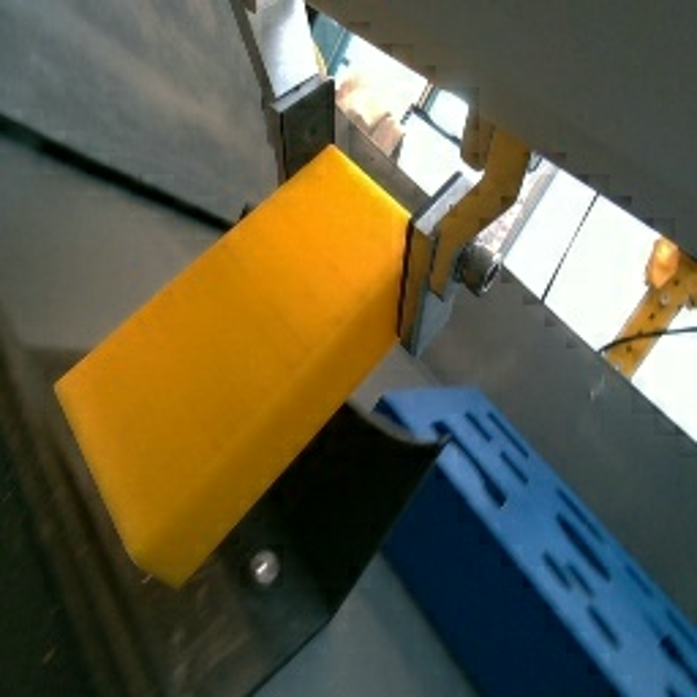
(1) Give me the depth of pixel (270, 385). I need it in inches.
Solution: It's roughly 4.3 inches from the lens.
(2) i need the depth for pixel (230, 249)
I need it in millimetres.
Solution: The camera is 127 millimetres from pixel (230, 249).
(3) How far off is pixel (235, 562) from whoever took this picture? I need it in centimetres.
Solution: About 15.0 centimetres.
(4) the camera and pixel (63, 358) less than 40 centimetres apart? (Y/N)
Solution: Y.
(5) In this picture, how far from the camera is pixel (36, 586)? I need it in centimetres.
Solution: I'd say 11.2 centimetres.
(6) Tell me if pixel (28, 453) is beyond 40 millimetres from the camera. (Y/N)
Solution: Y.
